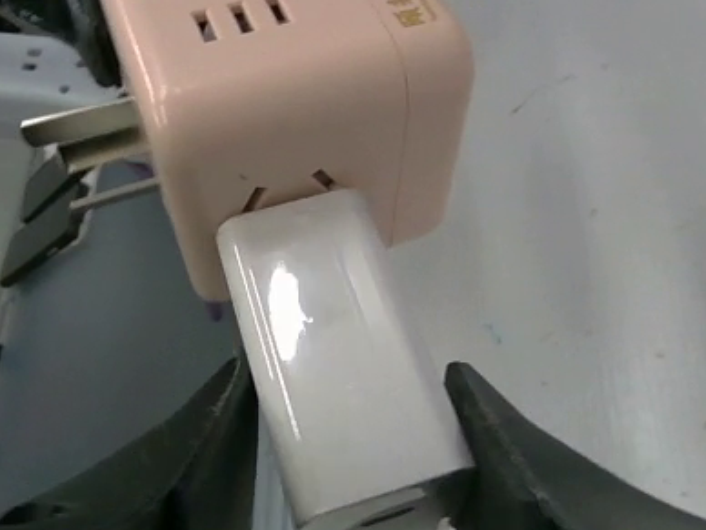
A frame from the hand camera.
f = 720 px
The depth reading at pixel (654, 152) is 14.0 in.
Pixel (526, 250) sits 15.1 in from the camera.
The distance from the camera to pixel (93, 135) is 5.8 in.
